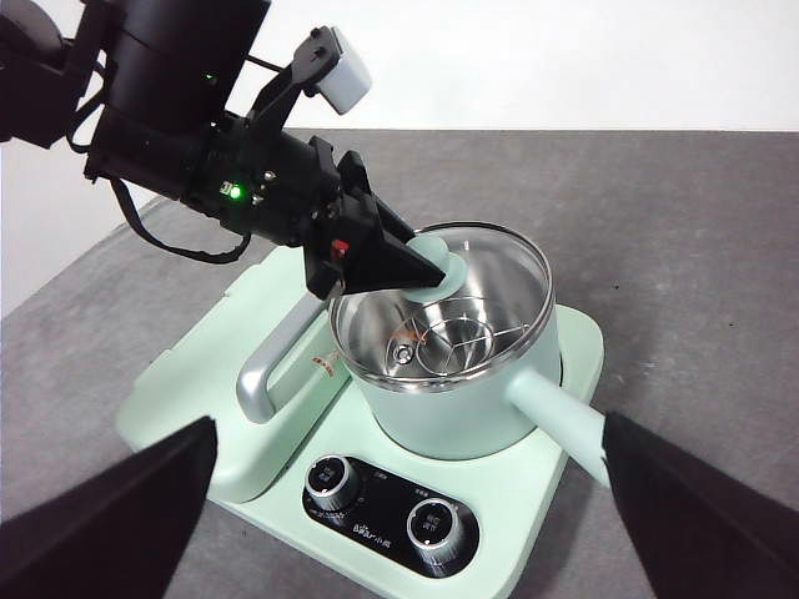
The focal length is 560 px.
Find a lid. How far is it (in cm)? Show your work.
Location: (408, 346)
Opposite edges: (362, 377), (534, 244)
Size in the image = sqrt((534 - 362)^2 + (377 - 244)^2) = 217 px
True size: about 14.9 cm
Distance from the camera = focal length * true size / size in the image = 560 * 14.9 / 217 = 38.5 cm
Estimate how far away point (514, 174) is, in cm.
72.8
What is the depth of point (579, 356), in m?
0.43
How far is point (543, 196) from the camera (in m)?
0.68
